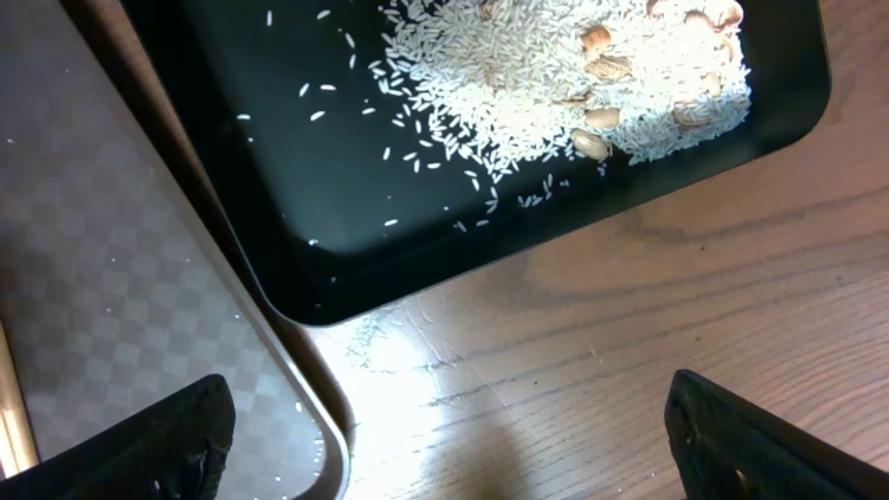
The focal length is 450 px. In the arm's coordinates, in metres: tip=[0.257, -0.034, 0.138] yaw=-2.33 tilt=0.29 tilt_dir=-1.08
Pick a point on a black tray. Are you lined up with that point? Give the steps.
Black tray: pixel (307, 185)
Where the gripper would land: (417, 285)
Gap right in the picture ≈ -0.054 m
Gap up in the picture ≈ 0.047 m
Picture right, in the arm's axes = (cos(yaw), sin(yaw)) = (cos(-2.33), sin(-2.33)) = (-0.688, -0.725)
Picture up, in the arm's axes = (-sin(yaw), cos(yaw)) = (0.725, -0.688)
Move = gap right × picture right + gap up × picture up = -0.054 × (-0.688, -0.725) + 0.047 × (0.725, -0.688) = (0.071, 0.007) m
Target = tip + move = (0.257, -0.034) + (0.071, 0.007) = (0.328, -0.027) m
Length of the move = √(0.071² + 0.007²) = 0.071 m
Lined up (within 0.02 m)? 0.071 ≥ 0.02, so no
